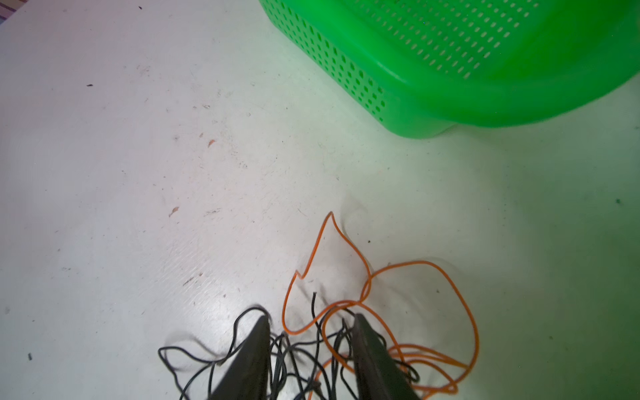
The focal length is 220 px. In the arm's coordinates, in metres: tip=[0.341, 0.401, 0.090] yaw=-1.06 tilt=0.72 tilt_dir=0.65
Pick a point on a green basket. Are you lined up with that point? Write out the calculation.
Green basket: pixel (478, 38)
Going straight down, the gripper lands at: (316, 297)
Offset right in the image ≈ 0.137 m
Offset up in the image ≈ 0.190 m
Image right, in the arm's axes = (cos(yaw), sin(yaw)) = (cos(-1.06), sin(-1.06)) = (0.489, -0.872)
Image up, in the arm's axes = (-sin(yaw), cos(yaw)) = (0.872, 0.489)
Move = offset right · image right + offset up · image up = 0.137 · (0.489, -0.872) + 0.190 · (0.872, 0.489) = (0.233, -0.027) m
New position = tip + move = (0.341, 0.401) + (0.233, -0.027) = (0.574, 0.374) m
Length of the move = √(0.233² + (-0.027)²) = 0.235 m
Lined up (within 0.02 m)? 0.235 ≥ 0.02, so no
